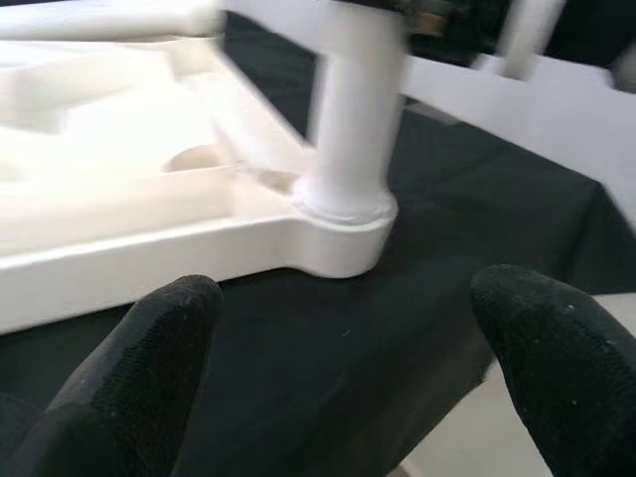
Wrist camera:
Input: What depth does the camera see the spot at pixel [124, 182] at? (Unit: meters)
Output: 0.197 meters.
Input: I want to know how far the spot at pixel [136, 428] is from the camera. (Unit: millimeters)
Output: 60 millimeters.
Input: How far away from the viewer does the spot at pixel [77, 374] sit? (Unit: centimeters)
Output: 6.4 centimeters.
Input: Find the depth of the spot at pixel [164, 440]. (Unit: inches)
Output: 2.6 inches.
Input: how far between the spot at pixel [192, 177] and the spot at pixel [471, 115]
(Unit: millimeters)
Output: 328 millimeters.
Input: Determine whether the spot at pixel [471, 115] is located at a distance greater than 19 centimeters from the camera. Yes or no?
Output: Yes.
